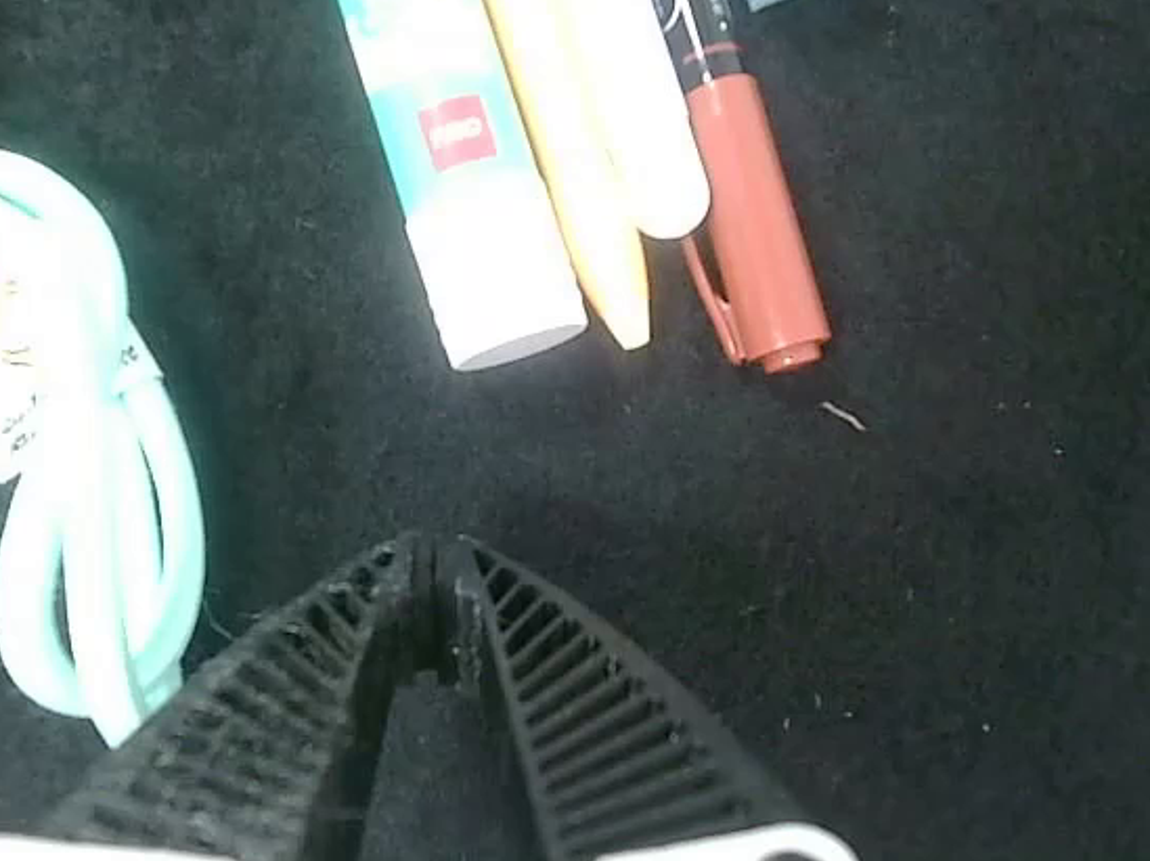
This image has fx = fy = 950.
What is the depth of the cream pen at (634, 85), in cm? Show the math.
Actual size ~ 1.2 cm
Edges: (594, 99), (675, 73)
Size in the image = sqrt((675 - 594)**2 + (99 - 73)**2) = 85 px
Distance = focal length * actual size / size in the image = 950 * 1.2 / 85 = 13.4 cm
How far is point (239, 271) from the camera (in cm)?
14.9
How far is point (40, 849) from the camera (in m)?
0.08
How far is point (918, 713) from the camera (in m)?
0.14
